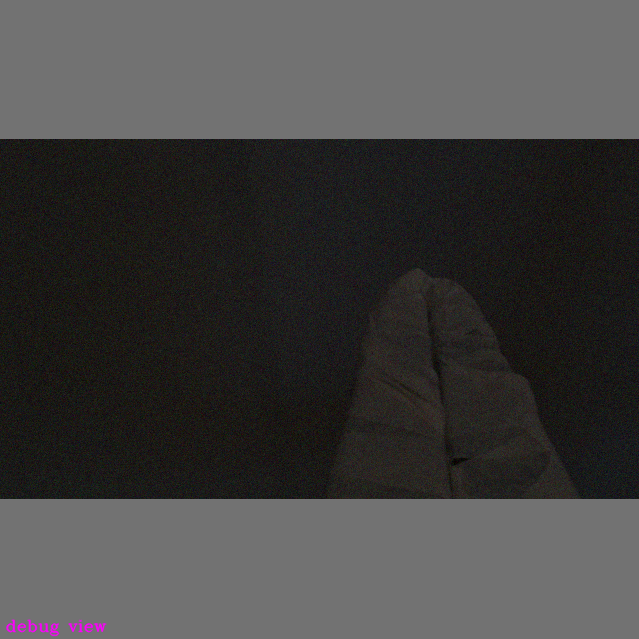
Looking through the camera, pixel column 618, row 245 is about 364 mm away.
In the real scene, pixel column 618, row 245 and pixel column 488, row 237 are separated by 90 mm, point to point.
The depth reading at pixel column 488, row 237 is 354 mm.
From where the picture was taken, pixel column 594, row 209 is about 347 mm away.
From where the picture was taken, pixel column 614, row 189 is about 337 mm away.
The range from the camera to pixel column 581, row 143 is 317 mm.
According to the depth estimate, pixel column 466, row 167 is 306 mm from the camera.
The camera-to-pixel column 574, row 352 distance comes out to 439 mm.
